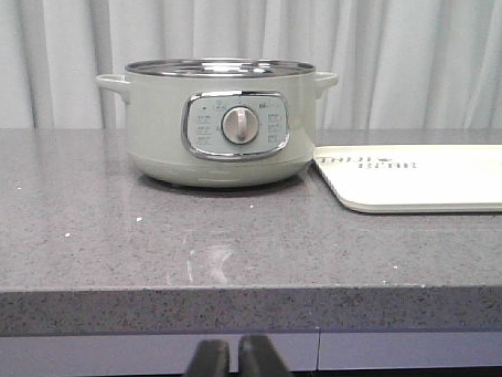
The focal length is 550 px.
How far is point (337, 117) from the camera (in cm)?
102.1
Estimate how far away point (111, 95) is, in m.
0.999
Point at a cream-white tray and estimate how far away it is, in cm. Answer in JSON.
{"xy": [380, 179], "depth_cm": 68.6}
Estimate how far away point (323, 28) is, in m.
0.971
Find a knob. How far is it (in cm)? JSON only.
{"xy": [239, 122], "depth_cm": 58.4}
